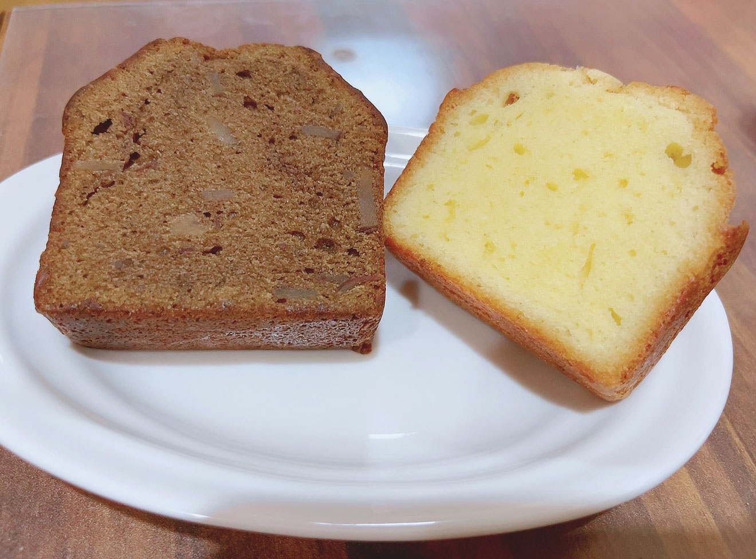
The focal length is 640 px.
is the slice of pound cake at <572, 215> over 18 centimetres wide
Reply YES or NO.
NO
